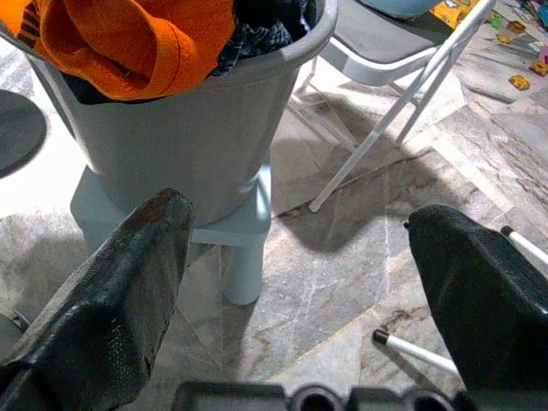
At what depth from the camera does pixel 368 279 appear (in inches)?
32.58

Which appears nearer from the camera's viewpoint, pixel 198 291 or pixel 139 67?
pixel 139 67

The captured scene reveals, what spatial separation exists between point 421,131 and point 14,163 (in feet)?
3.790

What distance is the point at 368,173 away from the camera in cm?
100.2

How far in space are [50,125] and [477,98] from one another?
1.417 metres

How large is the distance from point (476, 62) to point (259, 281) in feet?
4.404

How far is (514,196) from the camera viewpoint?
1056 mm

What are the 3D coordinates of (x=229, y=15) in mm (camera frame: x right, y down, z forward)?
(-29, -121, 223)

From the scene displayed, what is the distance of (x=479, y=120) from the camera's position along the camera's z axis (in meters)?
1.226

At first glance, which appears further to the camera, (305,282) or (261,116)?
(305,282)

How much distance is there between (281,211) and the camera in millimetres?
887

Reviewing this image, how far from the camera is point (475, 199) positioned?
3.353ft

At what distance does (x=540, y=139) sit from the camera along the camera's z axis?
122.8 cm

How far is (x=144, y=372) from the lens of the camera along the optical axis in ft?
0.235

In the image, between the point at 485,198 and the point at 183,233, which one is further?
the point at 485,198

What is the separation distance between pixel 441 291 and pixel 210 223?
451mm

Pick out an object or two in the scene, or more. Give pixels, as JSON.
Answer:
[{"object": "grey bin", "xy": [197, 129]}]

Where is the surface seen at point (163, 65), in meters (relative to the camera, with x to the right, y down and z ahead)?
(-0.056, -0.069, 0.174)
